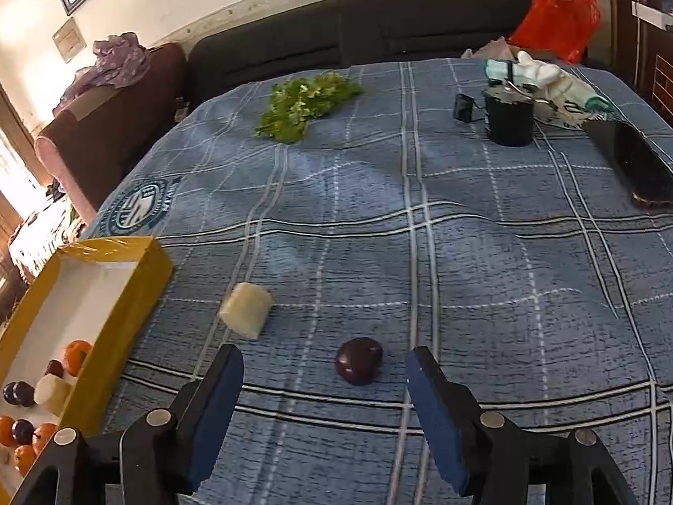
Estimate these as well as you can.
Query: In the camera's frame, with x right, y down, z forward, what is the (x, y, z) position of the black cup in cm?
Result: (19.0, -15.5, 28.0)
